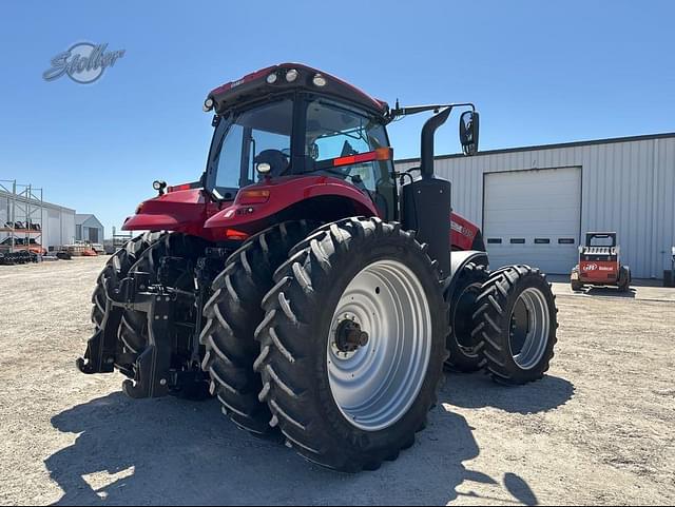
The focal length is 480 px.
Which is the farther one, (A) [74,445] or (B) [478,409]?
(B) [478,409]

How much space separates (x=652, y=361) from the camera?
584cm

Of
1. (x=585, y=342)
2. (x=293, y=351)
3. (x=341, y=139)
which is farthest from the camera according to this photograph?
(x=585, y=342)

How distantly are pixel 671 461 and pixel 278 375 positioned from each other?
2638 mm

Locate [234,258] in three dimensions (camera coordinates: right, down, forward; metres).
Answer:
(-0.63, 0.03, 2.91)

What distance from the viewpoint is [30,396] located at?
167 inches

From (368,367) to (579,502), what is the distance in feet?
4.73

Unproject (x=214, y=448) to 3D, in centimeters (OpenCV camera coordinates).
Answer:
(-82, 130, 317)

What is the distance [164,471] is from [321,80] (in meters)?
2.80

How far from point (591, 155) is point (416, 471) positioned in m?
19.5

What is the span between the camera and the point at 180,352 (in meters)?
3.47

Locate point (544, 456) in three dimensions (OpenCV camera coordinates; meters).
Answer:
(1.35, 1.33, 3.10)

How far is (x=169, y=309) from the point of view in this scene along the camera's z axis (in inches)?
125

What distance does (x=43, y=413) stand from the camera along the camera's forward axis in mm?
3840

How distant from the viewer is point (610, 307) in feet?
36.9

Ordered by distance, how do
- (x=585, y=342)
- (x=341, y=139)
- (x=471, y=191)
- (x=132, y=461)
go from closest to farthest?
(x=132, y=461) → (x=341, y=139) → (x=585, y=342) → (x=471, y=191)

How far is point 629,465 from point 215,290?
2.81 m

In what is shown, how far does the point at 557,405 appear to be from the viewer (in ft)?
13.7

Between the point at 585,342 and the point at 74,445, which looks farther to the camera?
the point at 585,342

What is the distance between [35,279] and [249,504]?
16.9 meters

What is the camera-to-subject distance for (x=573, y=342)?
7.02 metres

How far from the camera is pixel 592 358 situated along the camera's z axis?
5.93 m
